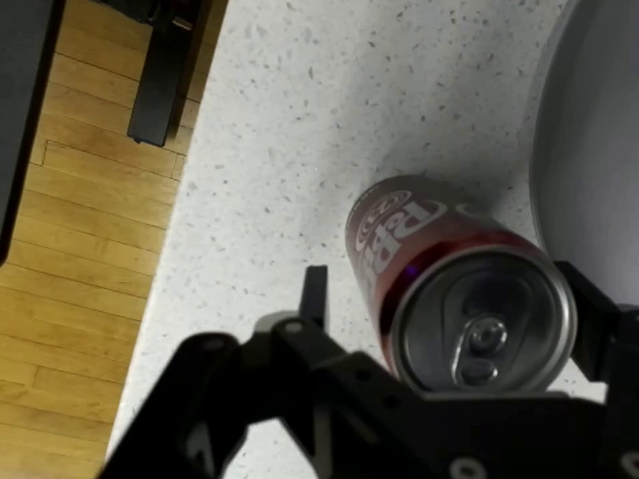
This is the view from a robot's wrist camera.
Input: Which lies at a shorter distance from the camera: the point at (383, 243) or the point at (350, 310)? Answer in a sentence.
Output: Checking the point at (383, 243) against the point at (350, 310), the one with less depth is the point at (383, 243).
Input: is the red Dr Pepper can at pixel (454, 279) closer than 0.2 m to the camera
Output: yes
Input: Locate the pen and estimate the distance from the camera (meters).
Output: I don't see the pen anywhere in the frame.
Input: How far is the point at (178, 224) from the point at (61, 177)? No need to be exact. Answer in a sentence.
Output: From the point at (178, 224) to the point at (61, 177) it is 0.98 m.
